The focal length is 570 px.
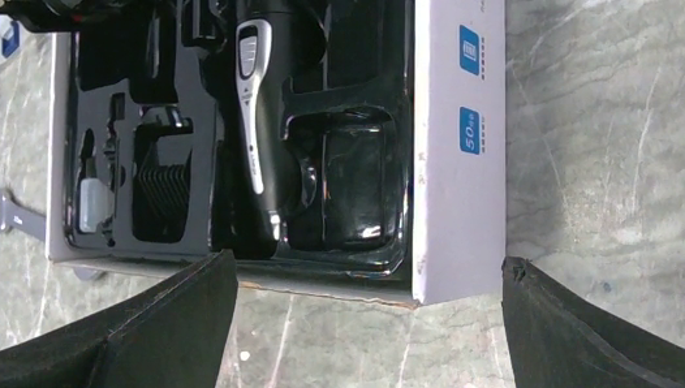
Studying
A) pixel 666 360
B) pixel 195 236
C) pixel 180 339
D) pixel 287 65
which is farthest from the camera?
pixel 195 236

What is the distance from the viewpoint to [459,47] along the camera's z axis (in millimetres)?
190

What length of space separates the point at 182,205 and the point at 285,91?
0.086m

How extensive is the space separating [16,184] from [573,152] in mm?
522

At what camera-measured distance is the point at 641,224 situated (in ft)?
0.619

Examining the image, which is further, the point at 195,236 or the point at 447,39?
the point at 195,236

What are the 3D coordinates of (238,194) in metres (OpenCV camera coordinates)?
(-0.047, 0.000, 0.266)

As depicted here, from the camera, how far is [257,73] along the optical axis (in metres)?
0.247

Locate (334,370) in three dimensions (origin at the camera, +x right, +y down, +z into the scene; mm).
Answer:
(-4, 87, 280)

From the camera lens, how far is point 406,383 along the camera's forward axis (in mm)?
251

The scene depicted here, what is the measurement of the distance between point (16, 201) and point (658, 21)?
553 millimetres

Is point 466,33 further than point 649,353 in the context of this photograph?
Yes

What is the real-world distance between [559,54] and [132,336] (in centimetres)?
18.2

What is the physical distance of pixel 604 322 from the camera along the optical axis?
0.306ft

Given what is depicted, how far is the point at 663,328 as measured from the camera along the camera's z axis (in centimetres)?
18.2

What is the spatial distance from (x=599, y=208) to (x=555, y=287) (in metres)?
0.099

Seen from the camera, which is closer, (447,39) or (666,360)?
(666,360)

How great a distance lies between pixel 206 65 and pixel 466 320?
0.552ft

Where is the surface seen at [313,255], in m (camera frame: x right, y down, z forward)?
(-0.011, 0.025, 0.230)

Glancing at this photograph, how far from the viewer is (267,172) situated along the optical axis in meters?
0.246

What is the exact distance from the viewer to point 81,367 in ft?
0.262

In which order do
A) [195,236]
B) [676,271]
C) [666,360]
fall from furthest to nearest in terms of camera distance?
[195,236]
[676,271]
[666,360]

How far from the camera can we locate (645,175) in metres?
0.189
